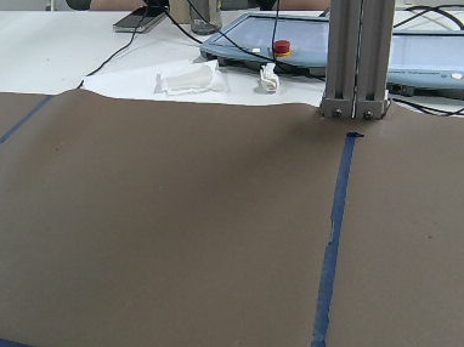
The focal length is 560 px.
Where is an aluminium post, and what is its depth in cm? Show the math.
Location: (357, 1)
Edges: (332, 1), (395, 7)
Span in the image = √((395 − 332)² + (7 − 1)²) = 63 px
Physical span ≈ 5.9 cm
Depth = focal length × physical span / span in the image = 560 × 5.9 / 63 = 52.4 cm
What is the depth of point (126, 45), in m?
1.218
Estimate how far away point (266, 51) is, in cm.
101.8
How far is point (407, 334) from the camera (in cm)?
37.8
